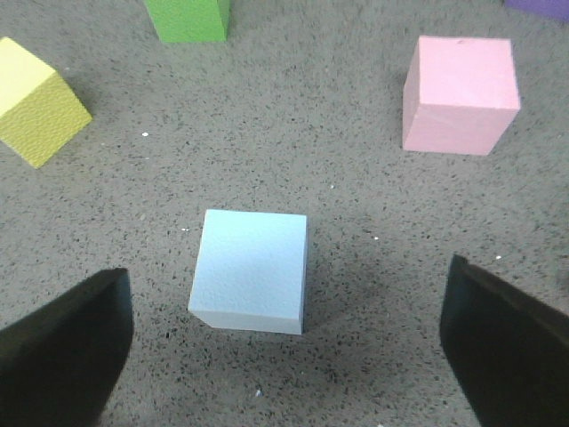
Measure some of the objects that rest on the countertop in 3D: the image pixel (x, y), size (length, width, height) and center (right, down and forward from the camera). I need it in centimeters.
light blue cube: [250, 269], [6.1, 6.0, 6.1], [-1.7, 3.9, 27.1] cm
pink cube: [460, 95], [6.4, 5.9, 5.9], [12.1, -8.2, 31.4] cm

